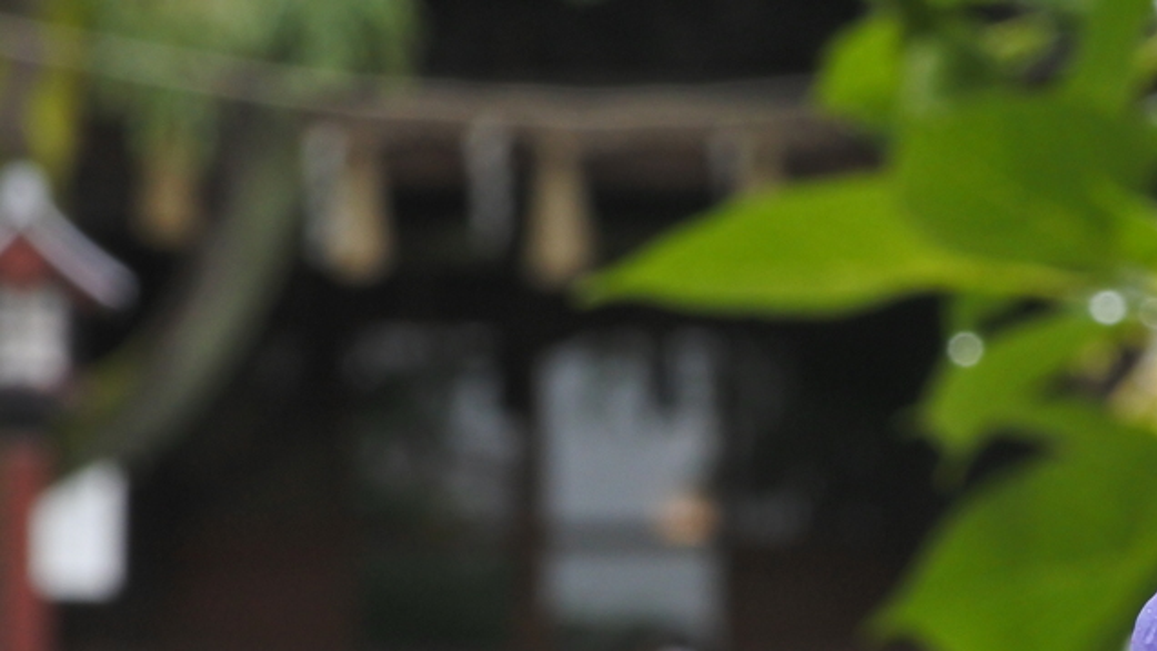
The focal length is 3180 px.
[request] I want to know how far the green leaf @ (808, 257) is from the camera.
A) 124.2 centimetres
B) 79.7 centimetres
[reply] B)
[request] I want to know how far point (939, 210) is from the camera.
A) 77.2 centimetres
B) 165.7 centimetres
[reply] A)
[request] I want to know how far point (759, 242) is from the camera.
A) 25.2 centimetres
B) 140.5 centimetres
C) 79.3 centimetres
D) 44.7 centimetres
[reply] C)
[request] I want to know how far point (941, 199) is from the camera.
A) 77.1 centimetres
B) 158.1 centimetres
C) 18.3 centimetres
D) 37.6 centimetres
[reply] A)
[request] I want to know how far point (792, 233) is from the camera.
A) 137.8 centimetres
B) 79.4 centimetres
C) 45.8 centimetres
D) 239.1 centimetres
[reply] B)
